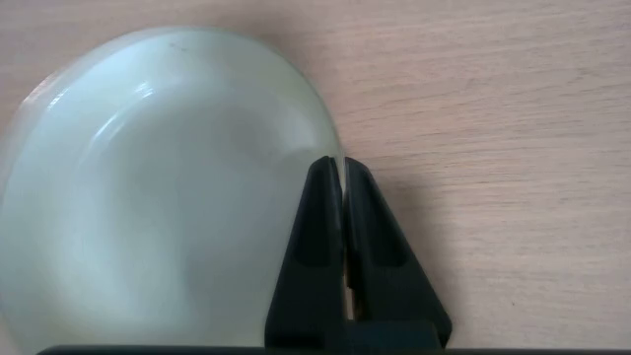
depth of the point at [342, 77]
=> 18.7 centimetres
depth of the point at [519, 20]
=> 17.9 centimetres
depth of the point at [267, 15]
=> 21.7 centimetres
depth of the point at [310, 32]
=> 20.5 centimetres
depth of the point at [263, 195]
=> 15.8 centimetres
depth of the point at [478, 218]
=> 14.5 centimetres
